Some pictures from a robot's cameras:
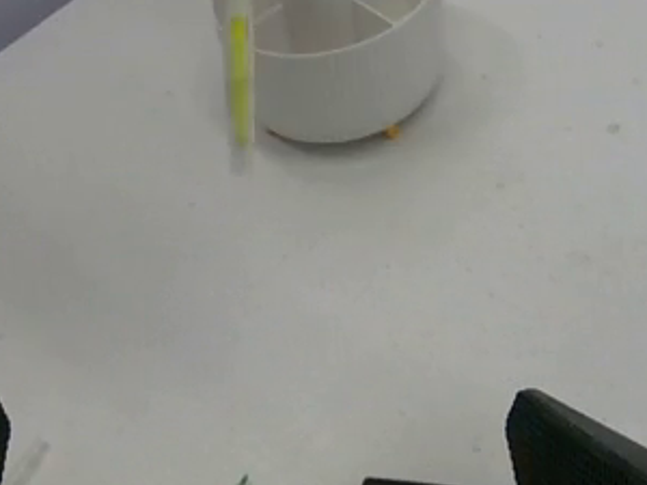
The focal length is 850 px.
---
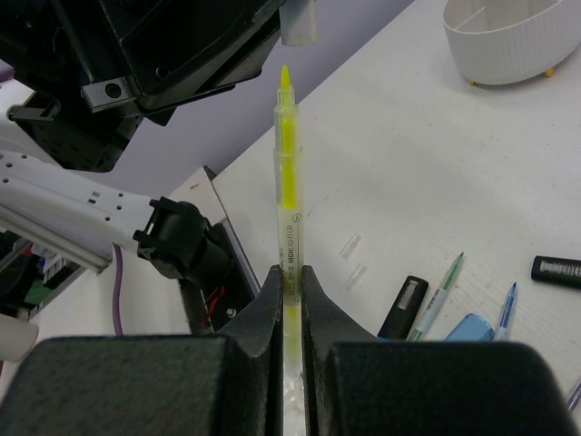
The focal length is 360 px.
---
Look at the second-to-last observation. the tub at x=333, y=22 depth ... 21.3 in.
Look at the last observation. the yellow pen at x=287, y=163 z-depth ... 4.6 in.
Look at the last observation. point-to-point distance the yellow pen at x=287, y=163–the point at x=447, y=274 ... 11.8 in.
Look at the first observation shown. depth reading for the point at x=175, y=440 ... 18.5 in.
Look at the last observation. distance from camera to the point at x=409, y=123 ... 20.1 in.
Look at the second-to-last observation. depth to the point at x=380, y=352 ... 19.0 in.
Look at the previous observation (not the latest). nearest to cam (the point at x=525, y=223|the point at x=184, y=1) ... The point at x=525, y=223.
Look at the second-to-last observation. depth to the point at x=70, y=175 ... 24.5 in.
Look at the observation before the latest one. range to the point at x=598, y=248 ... 19.9 in.
